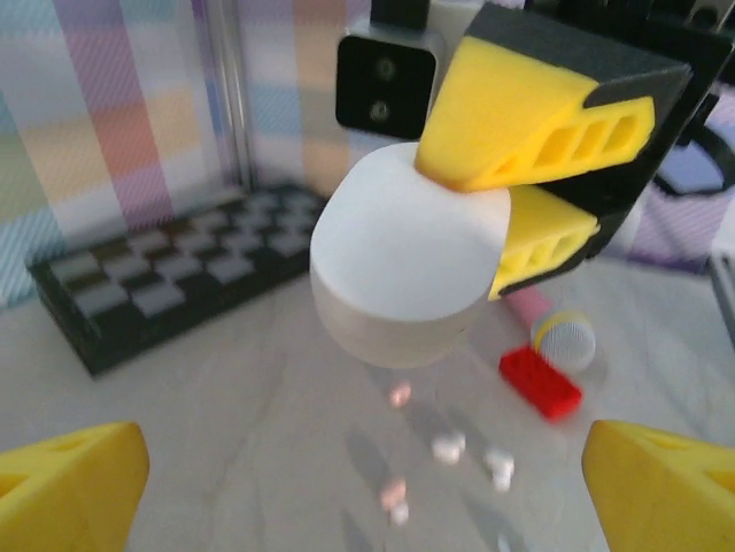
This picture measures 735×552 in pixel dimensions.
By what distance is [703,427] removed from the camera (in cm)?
35.5

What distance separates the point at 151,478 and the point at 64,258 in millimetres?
304

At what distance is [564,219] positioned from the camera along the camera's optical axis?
14.2 cm

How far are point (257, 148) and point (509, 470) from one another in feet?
2.238

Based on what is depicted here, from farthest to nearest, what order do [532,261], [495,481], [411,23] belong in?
[495,481] → [411,23] → [532,261]

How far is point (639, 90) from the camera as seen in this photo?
10.4 centimetres

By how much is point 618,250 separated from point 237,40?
66.2cm

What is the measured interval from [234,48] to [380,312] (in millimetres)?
758

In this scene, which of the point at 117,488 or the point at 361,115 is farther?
the point at 361,115

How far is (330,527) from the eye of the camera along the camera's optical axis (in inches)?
11.42

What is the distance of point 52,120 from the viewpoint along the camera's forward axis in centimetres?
51.5

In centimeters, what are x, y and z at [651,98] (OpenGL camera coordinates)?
(7.1, 4.4, -10.9)

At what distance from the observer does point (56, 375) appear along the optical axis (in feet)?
1.329

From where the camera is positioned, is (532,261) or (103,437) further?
(532,261)

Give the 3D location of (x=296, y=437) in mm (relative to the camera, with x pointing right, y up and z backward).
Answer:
(-50, -124, -349)

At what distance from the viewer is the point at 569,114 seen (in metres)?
0.099

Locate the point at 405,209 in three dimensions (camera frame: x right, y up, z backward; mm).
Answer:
(10, 14, -97)

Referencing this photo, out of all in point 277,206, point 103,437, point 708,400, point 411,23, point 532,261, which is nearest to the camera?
point 103,437

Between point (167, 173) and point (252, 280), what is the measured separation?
31.9 centimetres

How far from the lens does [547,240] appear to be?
136 millimetres

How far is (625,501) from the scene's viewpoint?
3.00 inches

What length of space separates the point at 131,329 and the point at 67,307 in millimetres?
77

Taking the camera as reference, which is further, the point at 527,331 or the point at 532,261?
the point at 527,331
